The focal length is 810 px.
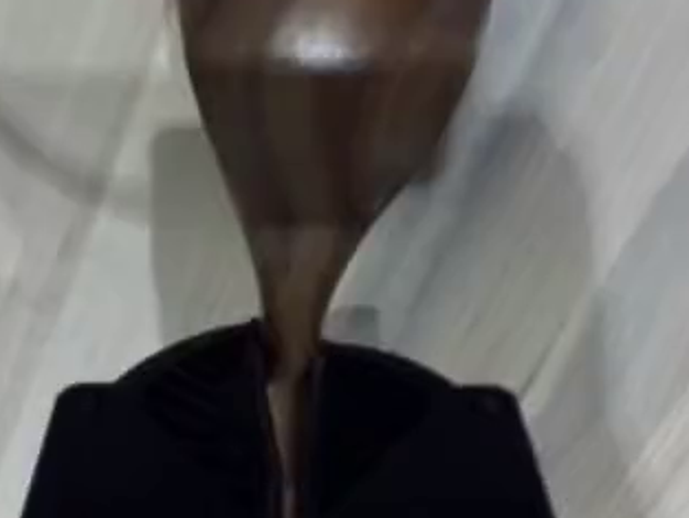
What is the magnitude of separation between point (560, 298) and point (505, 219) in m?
0.031

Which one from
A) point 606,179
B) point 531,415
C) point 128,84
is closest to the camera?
point 128,84

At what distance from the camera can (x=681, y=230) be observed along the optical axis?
9.62 inches

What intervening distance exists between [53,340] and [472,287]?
128 millimetres

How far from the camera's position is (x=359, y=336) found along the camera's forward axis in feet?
0.811

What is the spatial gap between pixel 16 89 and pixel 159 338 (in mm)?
83

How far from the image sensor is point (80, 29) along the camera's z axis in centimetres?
21.2

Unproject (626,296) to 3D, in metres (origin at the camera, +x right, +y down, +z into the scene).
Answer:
(0.084, 0.011, 0.250)

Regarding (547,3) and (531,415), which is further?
(531,415)

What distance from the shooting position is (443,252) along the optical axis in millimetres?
241

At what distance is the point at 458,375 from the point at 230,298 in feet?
0.247

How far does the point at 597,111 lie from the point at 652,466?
0.118 metres

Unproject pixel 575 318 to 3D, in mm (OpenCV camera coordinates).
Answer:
(70, 18, 251)

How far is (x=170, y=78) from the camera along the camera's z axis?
0.715ft

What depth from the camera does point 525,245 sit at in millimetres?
242

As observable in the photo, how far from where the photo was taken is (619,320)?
0.252 meters

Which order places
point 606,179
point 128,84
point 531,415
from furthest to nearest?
point 531,415 > point 606,179 > point 128,84

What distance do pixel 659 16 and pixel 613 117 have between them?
2.8 centimetres

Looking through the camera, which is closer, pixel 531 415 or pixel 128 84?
pixel 128 84

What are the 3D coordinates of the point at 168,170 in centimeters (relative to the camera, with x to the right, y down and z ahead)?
(-5.0, -2.5, 22.6)

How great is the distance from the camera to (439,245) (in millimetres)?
240

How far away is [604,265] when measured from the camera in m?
0.246

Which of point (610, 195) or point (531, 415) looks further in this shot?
point (531, 415)
